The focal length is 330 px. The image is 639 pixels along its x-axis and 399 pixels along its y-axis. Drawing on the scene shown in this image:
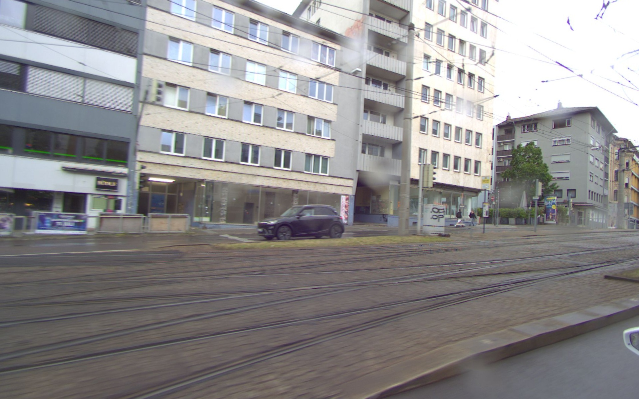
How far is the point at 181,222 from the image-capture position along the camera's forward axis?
17663 mm

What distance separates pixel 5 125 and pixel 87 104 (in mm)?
5965

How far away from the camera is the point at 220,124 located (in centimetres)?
2130

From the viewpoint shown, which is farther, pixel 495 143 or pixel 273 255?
pixel 495 143

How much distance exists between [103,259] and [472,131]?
110 ft

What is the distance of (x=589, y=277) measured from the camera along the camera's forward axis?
640cm

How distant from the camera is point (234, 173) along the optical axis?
21.9 meters

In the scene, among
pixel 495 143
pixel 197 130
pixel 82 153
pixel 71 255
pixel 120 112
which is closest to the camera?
pixel 71 255

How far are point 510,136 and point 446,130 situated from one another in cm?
3436

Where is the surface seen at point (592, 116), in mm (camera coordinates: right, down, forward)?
(43909, -13310, 53123)

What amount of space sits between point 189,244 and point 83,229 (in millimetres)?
8367

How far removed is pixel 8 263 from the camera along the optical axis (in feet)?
23.4

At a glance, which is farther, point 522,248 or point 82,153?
point 82,153

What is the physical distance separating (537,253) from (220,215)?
17.9 meters

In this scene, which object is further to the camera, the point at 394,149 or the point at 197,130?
the point at 394,149

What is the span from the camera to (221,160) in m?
21.3

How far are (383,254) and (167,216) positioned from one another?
12715 mm

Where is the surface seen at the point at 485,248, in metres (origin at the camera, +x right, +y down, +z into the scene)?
(5.40, 1.48, 10.83)

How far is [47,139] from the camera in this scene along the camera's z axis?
17052mm

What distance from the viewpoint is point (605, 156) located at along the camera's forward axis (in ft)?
198

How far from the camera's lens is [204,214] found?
21.6 meters

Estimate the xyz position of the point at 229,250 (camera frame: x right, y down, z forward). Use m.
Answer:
(-2.66, 1.35, 9.44)

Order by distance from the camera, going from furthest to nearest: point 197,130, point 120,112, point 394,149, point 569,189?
1. point 569,189
2. point 394,149
3. point 197,130
4. point 120,112
